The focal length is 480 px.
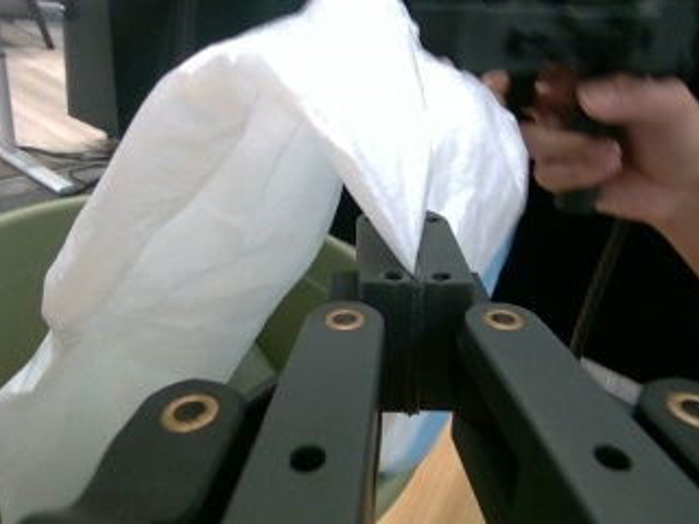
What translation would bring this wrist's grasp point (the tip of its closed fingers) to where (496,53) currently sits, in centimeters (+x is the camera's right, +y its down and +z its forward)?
(5.1, -8.1, 8.4)

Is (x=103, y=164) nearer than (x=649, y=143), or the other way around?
(x=649, y=143)

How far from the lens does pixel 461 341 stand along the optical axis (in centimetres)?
7.9

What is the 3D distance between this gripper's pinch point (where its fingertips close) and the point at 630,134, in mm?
191

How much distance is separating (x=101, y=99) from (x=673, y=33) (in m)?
2.030

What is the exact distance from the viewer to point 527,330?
7.4 cm

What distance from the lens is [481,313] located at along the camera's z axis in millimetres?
79

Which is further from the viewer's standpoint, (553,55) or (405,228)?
(553,55)

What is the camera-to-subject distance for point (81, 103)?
195.6 cm

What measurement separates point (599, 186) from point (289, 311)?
0.647 feet

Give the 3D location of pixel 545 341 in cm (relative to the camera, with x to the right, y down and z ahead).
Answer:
(3.0, 1.2, 7.0)

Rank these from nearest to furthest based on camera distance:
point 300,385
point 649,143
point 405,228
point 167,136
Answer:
point 300,385 < point 405,228 < point 167,136 < point 649,143

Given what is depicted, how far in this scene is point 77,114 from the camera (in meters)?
2.023

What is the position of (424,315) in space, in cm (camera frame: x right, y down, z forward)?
(1.4, 1.0, 8.8)

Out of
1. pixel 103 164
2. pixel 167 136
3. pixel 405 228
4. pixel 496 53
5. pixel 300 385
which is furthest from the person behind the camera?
pixel 103 164

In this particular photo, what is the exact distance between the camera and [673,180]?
242 mm

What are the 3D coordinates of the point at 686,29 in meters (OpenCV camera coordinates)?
(0.148, -0.102, 0.201)

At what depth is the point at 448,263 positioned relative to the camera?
3.67 inches

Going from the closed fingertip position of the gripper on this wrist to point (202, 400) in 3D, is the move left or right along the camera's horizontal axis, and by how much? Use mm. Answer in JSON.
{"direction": "left", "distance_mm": 28}

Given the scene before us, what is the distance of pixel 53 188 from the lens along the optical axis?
1.737 m

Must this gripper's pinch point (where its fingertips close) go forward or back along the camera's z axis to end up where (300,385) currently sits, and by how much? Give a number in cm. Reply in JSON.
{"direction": "back", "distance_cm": 4.4}

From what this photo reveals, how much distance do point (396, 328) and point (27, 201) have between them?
1.942 metres

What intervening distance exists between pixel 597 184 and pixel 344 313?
8.86 inches

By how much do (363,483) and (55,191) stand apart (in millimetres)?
2007

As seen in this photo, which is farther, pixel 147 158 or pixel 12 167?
pixel 12 167

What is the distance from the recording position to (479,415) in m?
0.078

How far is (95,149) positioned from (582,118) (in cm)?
228.4
